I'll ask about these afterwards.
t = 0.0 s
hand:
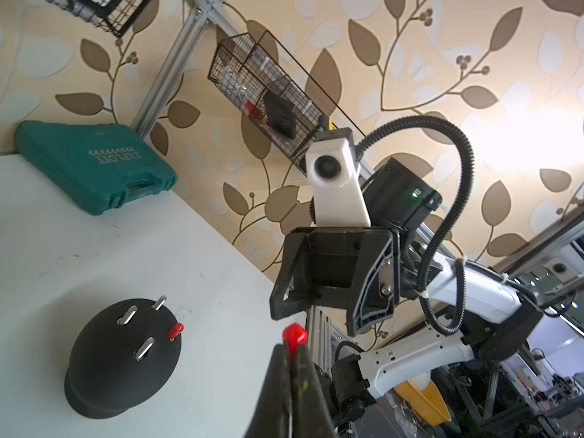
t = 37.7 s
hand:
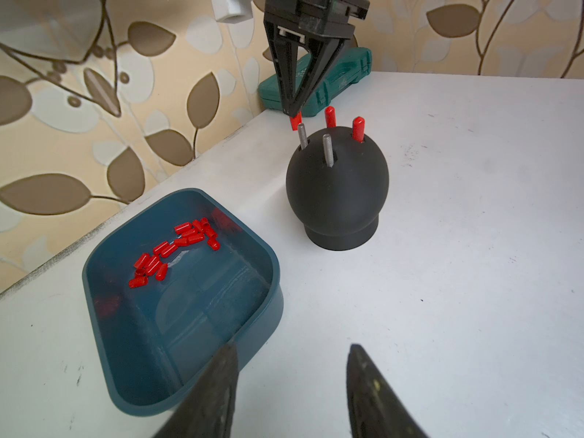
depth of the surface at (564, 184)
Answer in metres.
0.284 m.
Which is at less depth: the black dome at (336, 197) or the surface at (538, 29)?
The black dome at (336, 197).
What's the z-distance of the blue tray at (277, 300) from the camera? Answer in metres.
0.226 m.
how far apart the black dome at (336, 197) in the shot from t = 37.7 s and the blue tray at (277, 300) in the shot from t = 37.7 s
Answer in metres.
0.108 m.
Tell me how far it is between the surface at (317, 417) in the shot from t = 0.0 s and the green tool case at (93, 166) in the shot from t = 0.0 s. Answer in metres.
0.595 m.
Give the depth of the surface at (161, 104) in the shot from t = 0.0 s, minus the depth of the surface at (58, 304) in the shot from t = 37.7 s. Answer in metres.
0.341 m.
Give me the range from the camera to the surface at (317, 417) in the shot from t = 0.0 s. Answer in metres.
0.061 m.
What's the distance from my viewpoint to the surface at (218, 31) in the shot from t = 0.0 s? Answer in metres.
0.622 m.
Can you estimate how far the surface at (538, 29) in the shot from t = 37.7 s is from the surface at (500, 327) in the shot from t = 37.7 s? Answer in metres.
0.561 m.
